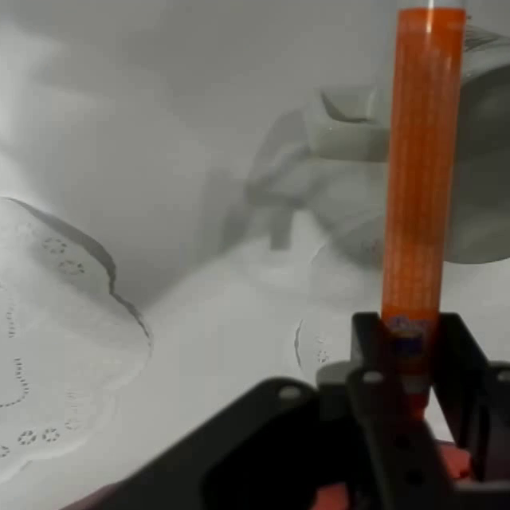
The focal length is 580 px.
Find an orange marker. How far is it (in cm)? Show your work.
Position in the image: (419, 200)
Edges: (387, 204), (448, 209)
Size in the image = √((448 − 387)² + (209 − 204)²) = 61 px
Real size ≈ 1.6 cm
Depth = focal length × real size / size in the image = 580 × 1.6 / 61 = 15.2 cm
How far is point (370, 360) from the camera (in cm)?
13.8
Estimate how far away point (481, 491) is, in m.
0.10
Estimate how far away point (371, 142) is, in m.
0.29
